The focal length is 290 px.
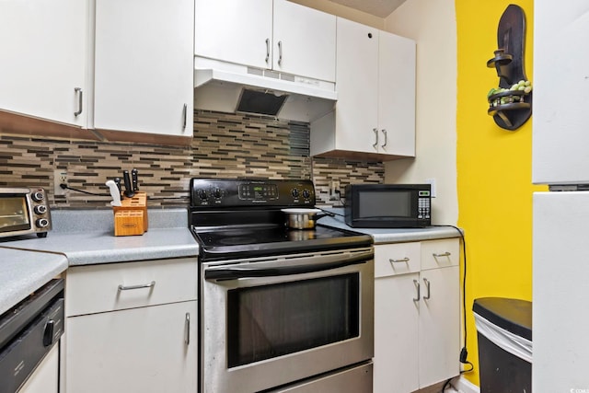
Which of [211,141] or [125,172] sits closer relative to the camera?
[125,172]

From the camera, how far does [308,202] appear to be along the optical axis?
1.89 m

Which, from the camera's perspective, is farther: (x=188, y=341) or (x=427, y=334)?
(x=427, y=334)

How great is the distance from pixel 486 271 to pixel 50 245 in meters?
2.04

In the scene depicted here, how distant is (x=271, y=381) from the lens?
118 centimetres

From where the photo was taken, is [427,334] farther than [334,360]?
Yes

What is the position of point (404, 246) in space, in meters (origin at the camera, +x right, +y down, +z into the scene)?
(0.57, 0.26, 1.49)

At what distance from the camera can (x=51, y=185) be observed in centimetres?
143

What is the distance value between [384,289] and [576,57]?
3.95ft

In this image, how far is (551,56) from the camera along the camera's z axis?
488 millimetres

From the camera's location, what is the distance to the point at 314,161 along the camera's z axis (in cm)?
205

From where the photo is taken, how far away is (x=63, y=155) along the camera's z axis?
1452mm

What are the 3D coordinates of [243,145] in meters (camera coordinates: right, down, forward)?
(-0.33, -0.33, 1.84)

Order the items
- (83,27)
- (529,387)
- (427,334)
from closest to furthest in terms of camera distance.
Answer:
(529,387), (83,27), (427,334)

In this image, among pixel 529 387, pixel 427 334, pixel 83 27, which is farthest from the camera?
pixel 427 334

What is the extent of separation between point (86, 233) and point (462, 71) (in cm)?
225

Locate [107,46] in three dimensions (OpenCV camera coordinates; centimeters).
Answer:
(-82, -66, 126)

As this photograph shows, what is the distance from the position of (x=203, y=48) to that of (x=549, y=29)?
137 centimetres

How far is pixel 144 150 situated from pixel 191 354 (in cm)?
110

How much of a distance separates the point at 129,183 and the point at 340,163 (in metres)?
1.40

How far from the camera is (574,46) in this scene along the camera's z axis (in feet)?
1.50

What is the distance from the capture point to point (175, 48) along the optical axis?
1.36 m

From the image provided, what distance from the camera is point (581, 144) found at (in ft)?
1.44
